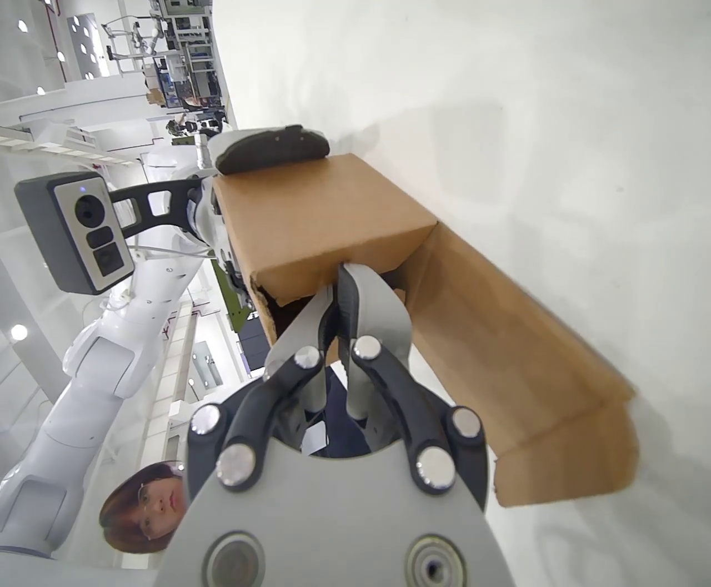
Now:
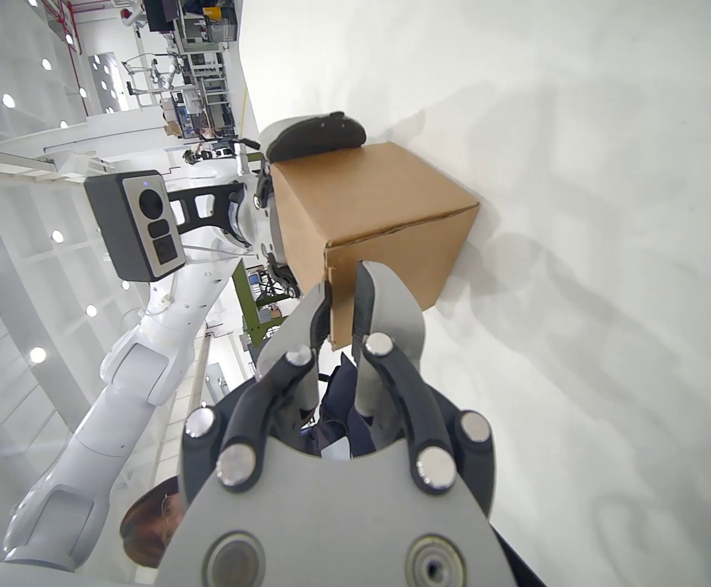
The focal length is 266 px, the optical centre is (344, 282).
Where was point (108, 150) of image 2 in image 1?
[88, 118]
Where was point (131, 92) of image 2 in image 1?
[111, 57]
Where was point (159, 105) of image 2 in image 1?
[141, 71]
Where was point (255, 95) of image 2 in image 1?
[230, 72]
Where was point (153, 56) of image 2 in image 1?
[135, 19]
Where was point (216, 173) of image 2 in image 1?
[176, 163]
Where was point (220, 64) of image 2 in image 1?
[206, 29]
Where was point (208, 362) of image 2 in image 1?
[195, 340]
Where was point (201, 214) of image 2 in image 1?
[156, 212]
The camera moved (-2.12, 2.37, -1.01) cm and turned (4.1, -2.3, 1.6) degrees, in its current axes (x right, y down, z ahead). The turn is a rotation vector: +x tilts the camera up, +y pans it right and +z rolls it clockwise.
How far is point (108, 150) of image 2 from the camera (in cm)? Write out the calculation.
Same point in image 1: (88, 118)
Lens distortion: too large to triangulate
Depth ≈ 478.8 cm
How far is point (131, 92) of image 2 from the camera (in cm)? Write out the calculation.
Same point in image 1: (111, 57)
Lens distortion: too large to triangulate
Depth ≈ 459.5 cm
